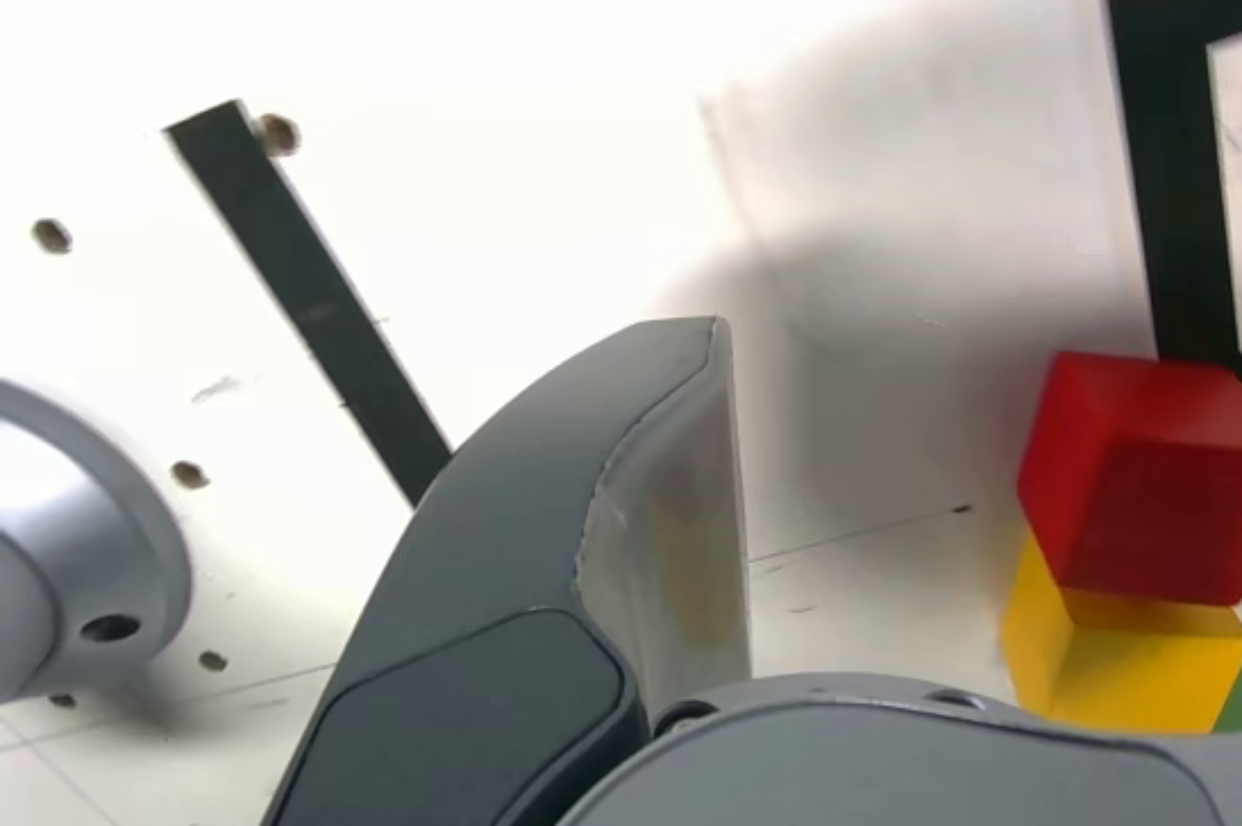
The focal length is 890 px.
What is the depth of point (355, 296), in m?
0.207
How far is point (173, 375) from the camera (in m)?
0.220
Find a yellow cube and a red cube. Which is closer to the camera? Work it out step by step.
Yellow cube: pixel (1097, 661), depth ≈ 19.4 cm
Red cube: pixel (1159, 473), depth ≈ 17.3 cm
Depths: 17.3 < 19.4
Closer: red cube
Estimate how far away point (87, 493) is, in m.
0.227
